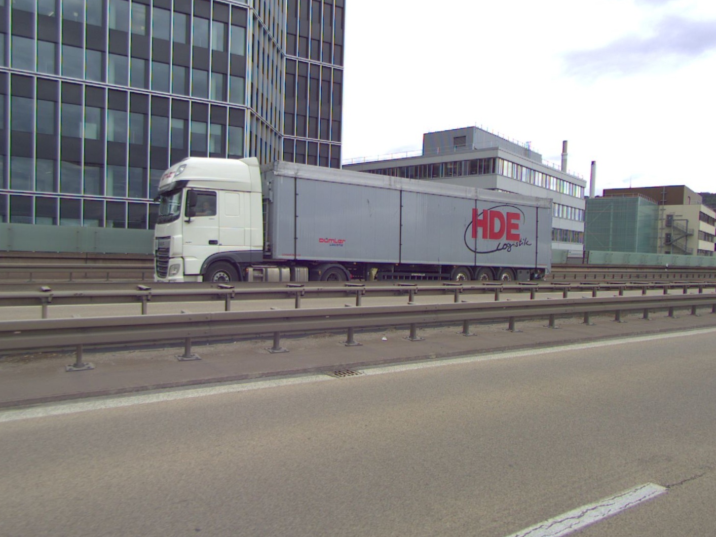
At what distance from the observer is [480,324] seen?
1013cm

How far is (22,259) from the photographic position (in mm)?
16882

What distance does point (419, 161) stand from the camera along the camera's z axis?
226 ft

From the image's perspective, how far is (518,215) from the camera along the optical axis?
845 inches

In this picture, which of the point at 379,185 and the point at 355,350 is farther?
the point at 379,185

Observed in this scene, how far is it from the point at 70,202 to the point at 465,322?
3612cm

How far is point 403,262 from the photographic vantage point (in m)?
18.2

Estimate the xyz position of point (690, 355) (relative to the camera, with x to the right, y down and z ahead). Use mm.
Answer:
(5236, 1331, 8438)

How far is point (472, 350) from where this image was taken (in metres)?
8.11

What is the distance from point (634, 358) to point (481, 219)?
12.5 m

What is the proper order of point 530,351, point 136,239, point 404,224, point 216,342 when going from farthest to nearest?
point 136,239 → point 404,224 → point 530,351 → point 216,342

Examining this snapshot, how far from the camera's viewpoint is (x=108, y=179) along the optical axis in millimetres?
38039

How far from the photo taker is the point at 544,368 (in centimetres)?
711

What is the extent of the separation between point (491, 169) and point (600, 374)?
58.3 meters

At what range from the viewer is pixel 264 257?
14679mm

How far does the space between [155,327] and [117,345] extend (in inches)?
41.6

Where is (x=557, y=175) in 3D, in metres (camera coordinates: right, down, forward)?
(30.76, -13.93, 80.24)

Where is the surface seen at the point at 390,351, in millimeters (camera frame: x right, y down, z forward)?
(479, 1189, 7514)

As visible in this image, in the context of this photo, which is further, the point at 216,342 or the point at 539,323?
the point at 539,323

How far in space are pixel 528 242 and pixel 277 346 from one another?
17147mm

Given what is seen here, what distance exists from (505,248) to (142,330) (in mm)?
17571

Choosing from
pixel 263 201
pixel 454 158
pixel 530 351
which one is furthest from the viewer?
pixel 454 158

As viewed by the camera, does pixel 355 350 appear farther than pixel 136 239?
No
